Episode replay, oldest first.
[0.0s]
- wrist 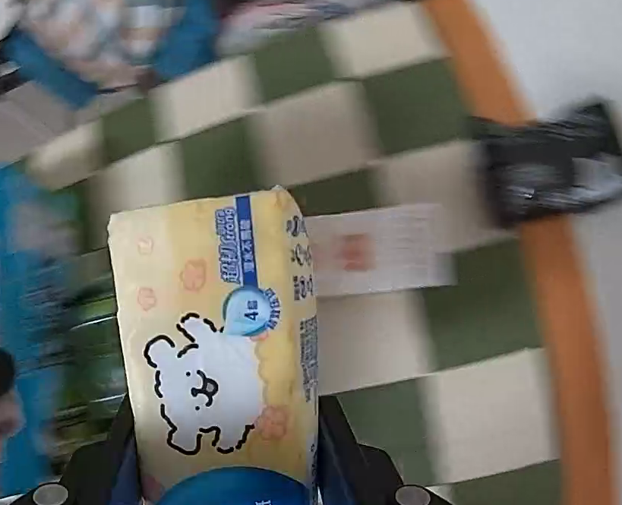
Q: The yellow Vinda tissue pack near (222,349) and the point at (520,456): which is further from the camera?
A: The point at (520,456).
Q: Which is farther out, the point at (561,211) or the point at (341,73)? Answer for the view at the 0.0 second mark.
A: The point at (341,73).
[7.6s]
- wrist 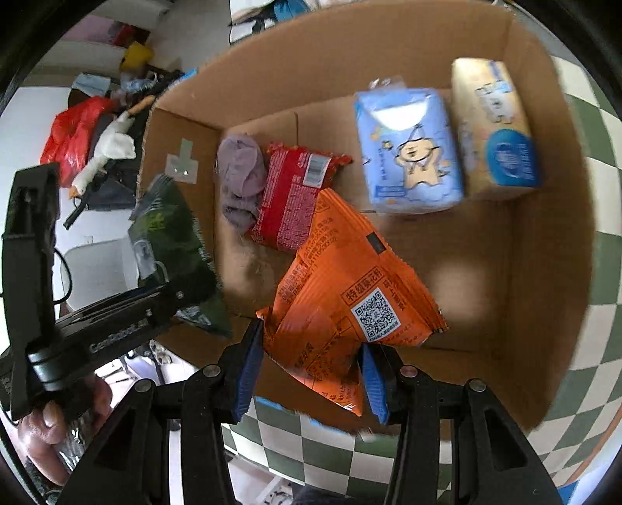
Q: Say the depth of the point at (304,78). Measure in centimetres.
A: 16.6 cm.
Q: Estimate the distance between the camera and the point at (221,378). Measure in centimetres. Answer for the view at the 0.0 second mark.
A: 9.1 cm.
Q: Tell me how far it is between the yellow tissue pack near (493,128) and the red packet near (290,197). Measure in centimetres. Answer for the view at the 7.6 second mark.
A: 16.8 cm.
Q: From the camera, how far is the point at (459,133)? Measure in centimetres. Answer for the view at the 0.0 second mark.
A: 31.2 cm.
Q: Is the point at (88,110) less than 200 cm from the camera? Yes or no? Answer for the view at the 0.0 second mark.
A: Yes.
